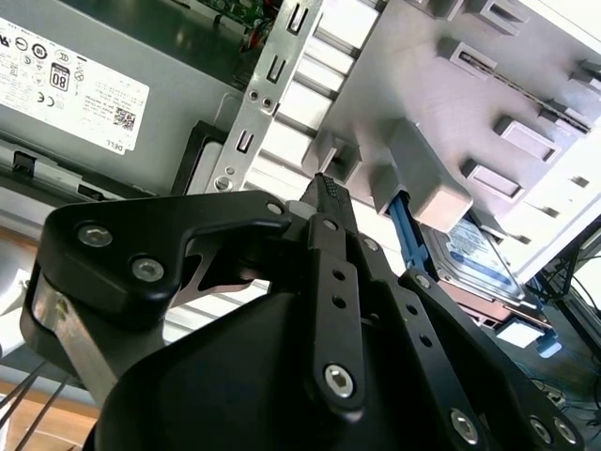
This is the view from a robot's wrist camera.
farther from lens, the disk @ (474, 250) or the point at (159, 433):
disk @ (474, 250)
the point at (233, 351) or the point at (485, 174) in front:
point at (233, 351)
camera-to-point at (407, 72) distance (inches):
12.4
